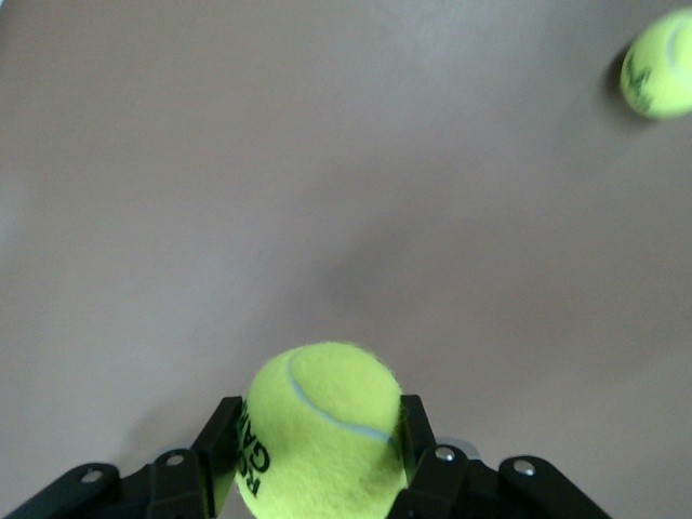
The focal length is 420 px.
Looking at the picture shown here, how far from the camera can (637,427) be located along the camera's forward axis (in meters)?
0.456

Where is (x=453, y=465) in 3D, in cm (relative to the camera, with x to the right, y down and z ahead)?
(2.7, 5.3, 10.8)

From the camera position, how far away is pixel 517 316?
429 millimetres

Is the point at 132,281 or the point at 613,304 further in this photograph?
the point at 132,281

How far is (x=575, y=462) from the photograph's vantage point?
0.481 metres

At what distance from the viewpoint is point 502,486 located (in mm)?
104

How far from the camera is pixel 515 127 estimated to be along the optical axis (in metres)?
0.370

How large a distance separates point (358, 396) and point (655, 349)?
0.423 m

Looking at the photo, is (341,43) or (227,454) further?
(341,43)

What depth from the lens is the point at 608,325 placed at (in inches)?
16.60

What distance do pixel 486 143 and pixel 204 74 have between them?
0.871ft

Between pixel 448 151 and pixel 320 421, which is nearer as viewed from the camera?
pixel 320 421

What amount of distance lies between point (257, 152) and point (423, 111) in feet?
0.525

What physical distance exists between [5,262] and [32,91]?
19.9cm

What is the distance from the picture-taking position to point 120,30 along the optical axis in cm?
37.9

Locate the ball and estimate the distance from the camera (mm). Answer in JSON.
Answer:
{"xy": [321, 433], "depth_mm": 132}

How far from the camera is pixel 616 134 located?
0.363m

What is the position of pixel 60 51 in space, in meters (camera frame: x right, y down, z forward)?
(-0.272, -0.198, 0.391)
